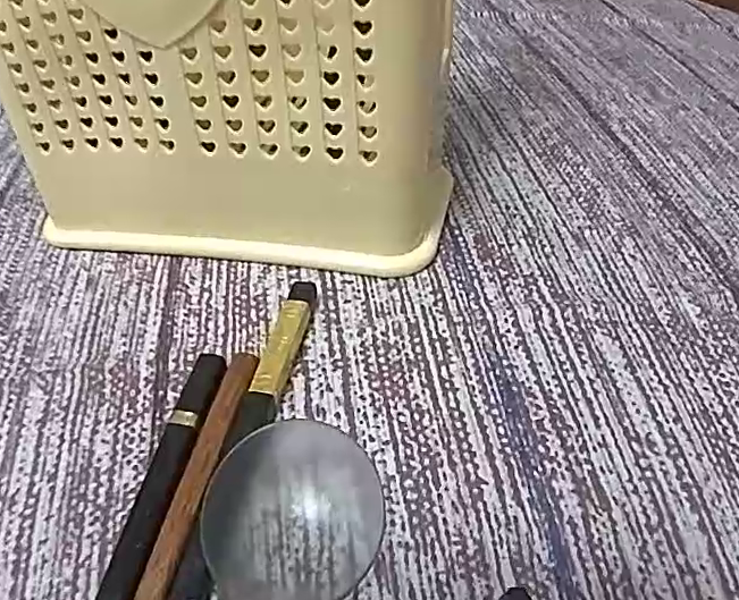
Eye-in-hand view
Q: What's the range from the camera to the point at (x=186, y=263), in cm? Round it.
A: 21 cm
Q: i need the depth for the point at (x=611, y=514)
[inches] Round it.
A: 5 in
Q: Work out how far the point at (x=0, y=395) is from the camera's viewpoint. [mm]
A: 169 mm
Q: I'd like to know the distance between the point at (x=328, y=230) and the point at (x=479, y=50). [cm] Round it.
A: 18 cm
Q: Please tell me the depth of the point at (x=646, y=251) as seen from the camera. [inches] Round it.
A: 8 in
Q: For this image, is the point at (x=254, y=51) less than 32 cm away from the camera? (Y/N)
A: Y
